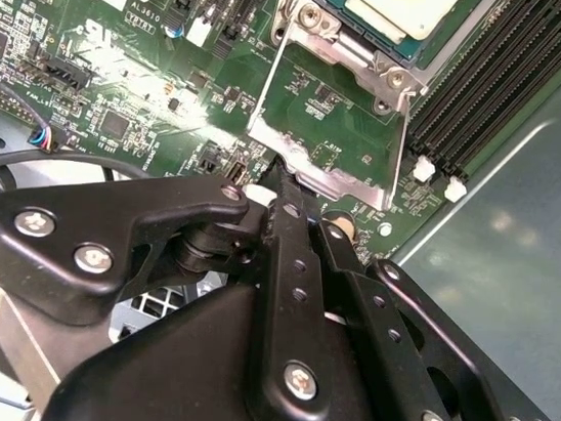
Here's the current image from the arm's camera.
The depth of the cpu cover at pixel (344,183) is 20 cm.
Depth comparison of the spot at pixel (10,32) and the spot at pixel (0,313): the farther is the spot at pixel (10,32).
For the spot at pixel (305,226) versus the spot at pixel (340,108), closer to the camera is the spot at pixel (305,226).
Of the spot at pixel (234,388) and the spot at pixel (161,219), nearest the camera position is the spot at pixel (234,388).
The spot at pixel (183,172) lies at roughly 20 cm from the camera.
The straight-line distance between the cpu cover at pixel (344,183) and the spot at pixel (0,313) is 16 cm.
